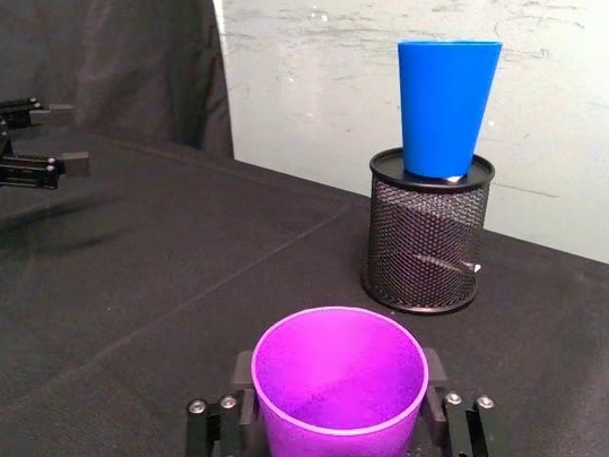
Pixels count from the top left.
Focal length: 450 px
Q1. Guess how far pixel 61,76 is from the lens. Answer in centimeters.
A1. 78.7 cm

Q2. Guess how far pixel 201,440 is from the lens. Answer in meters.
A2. 0.129 m

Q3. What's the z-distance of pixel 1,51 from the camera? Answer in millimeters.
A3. 721 mm

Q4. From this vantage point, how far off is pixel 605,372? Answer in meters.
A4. 0.263 m

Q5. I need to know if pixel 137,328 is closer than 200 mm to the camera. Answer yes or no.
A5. No

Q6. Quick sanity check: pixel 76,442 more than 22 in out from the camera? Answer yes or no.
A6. No

